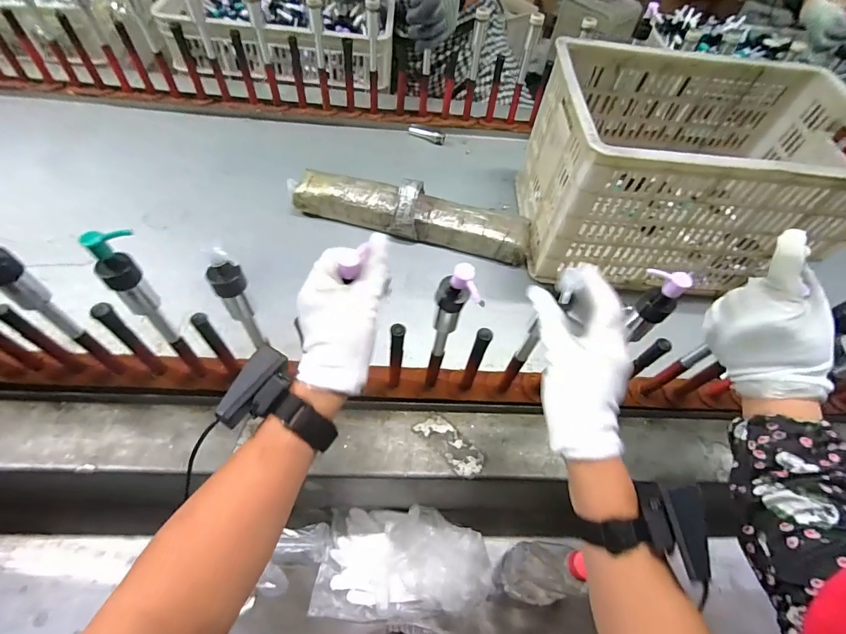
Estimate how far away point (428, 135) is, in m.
0.885
